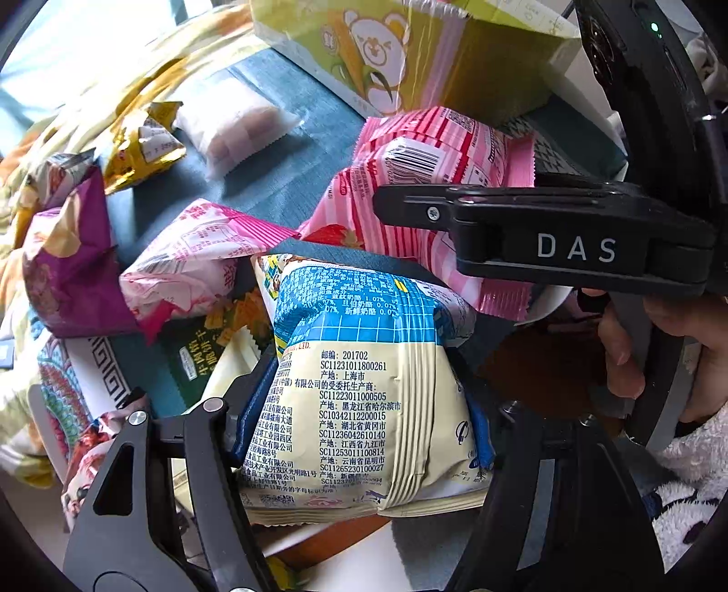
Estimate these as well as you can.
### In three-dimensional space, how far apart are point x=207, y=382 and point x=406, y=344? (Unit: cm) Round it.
14 cm

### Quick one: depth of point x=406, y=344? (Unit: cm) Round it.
8 cm

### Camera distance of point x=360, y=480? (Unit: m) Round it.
0.06 m

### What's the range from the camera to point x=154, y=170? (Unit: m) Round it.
0.17 m

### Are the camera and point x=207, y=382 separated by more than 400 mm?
no

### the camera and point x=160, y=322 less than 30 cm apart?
yes

